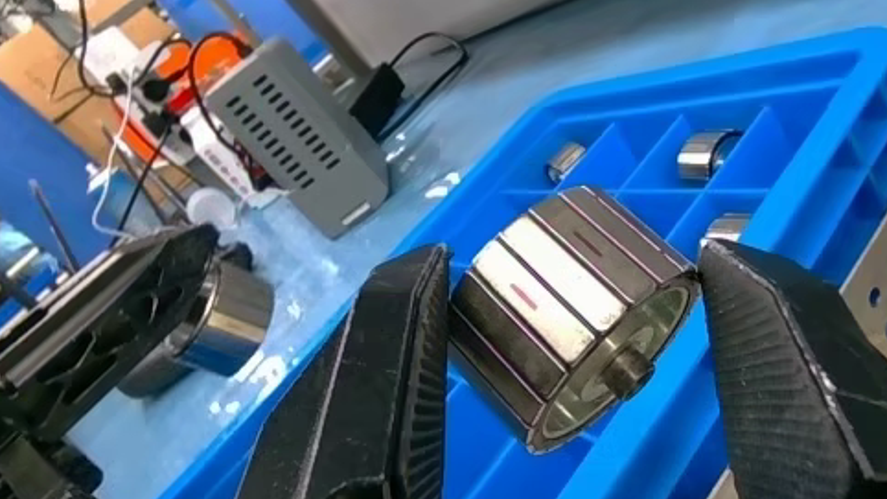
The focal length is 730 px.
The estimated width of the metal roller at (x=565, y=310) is 0.03 m.
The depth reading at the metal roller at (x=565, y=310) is 0.10 m.
